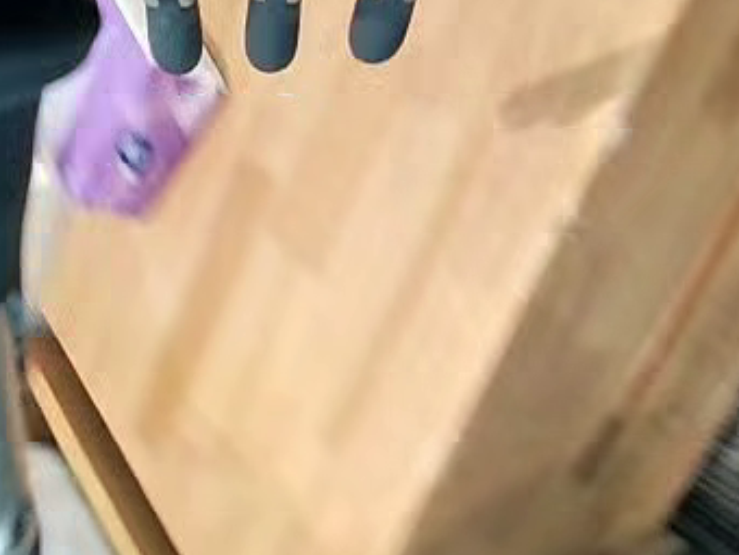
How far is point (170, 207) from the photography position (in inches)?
19.74

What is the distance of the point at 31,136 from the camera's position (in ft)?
0.225

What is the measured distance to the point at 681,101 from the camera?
279mm

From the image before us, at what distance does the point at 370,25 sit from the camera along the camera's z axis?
0.151 metres

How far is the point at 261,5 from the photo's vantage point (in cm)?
14.9

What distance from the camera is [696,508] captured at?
662mm

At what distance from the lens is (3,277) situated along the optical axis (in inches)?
2.98
